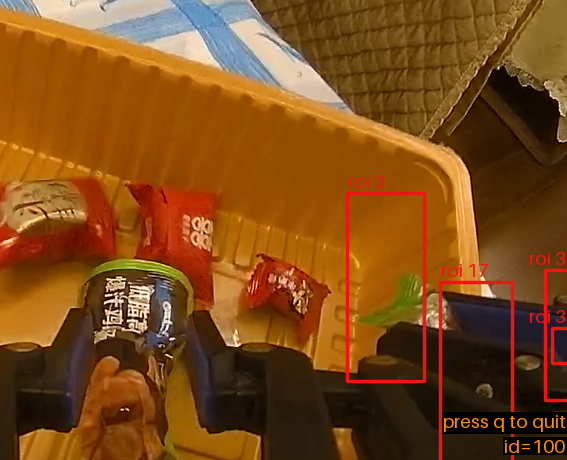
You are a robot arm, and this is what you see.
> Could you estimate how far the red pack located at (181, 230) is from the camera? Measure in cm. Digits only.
24.4
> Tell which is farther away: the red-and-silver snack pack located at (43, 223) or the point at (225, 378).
red-and-silver snack pack located at (43, 223)
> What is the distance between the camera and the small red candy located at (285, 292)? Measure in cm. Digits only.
25.3
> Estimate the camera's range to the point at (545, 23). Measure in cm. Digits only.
154.6
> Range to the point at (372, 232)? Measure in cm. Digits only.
29.4
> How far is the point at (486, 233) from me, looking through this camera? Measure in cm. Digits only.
151.5
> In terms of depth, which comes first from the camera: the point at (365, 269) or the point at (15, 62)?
point at (15, 62)
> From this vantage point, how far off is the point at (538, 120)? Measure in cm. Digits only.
178.0
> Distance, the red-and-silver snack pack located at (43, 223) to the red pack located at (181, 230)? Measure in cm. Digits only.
5.9
